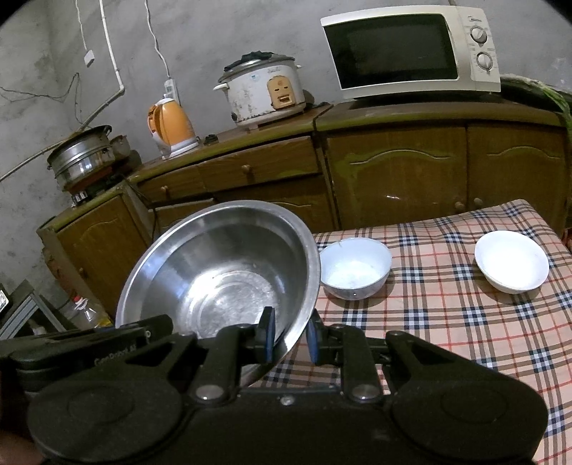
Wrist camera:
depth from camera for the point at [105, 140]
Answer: about 0.92 meters
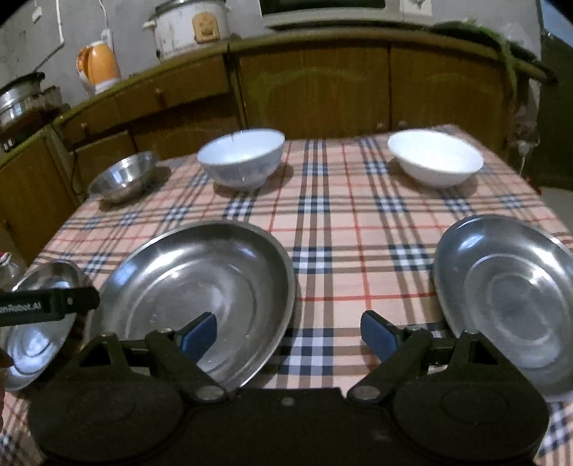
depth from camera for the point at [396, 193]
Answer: about 0.35 meters
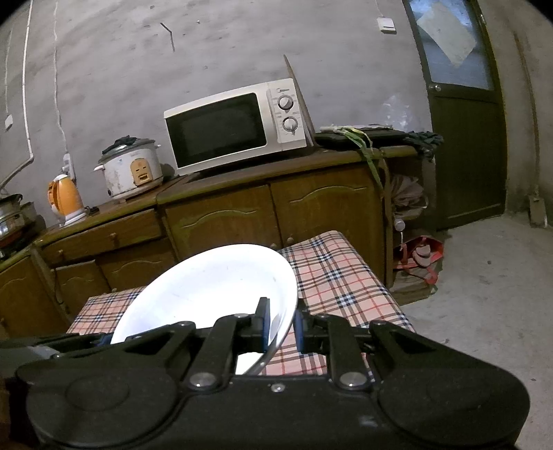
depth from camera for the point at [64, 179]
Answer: about 0.90 meters
